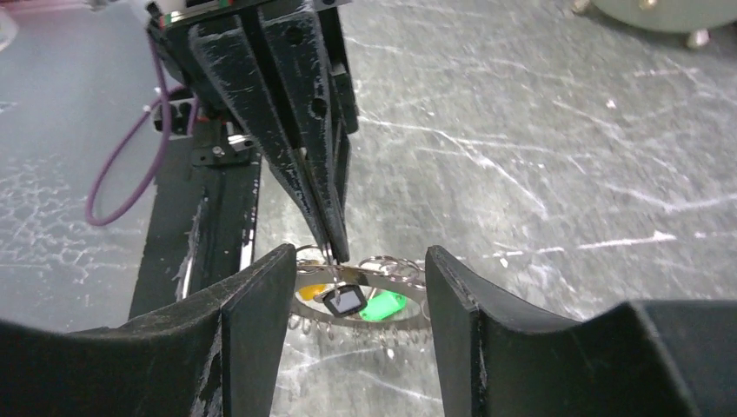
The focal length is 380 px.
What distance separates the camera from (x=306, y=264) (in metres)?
0.204

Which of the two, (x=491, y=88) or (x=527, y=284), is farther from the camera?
(x=491, y=88)

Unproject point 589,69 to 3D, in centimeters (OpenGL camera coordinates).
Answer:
(28.2, 18.0, -49.2)

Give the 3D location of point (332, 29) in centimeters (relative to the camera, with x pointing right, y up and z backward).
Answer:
(-2.2, 9.0, -19.2)

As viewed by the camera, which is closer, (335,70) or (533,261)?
(335,70)

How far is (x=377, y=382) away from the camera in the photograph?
330 mm

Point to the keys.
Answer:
(383, 304)

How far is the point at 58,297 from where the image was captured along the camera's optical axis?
382 millimetres

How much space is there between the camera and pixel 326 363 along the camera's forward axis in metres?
0.340

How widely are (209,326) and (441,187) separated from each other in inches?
14.36

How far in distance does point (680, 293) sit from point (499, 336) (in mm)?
394

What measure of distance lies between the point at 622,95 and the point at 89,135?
68.1cm

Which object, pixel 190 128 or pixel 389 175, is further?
pixel 190 128

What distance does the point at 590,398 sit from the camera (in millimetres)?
43

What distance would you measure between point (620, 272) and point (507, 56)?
31.3cm

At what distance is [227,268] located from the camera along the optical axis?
0.387m

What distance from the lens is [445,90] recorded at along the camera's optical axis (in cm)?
48.8

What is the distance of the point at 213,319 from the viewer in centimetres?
7.8
